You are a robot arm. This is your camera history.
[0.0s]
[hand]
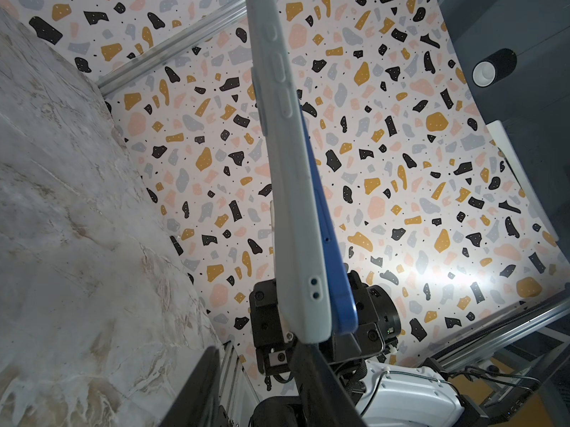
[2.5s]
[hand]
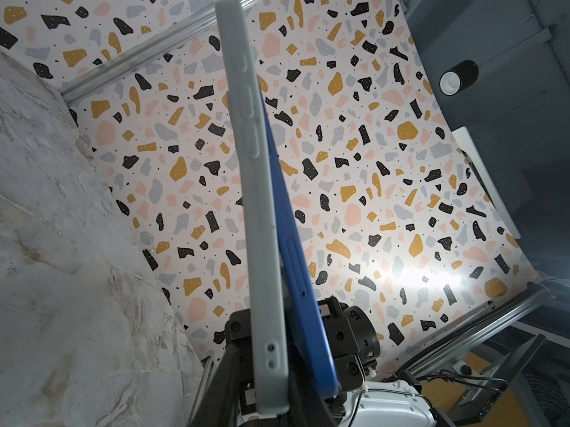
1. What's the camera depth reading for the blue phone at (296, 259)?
80 mm.
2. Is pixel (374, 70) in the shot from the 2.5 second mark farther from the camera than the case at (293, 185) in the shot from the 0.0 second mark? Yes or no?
Yes.
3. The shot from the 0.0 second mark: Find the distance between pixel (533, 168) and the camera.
1990 mm.
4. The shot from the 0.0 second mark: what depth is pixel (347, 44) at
716 mm.
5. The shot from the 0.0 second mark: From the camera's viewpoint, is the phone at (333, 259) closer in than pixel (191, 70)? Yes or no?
Yes.
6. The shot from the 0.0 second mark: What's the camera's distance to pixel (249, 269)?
658 mm.
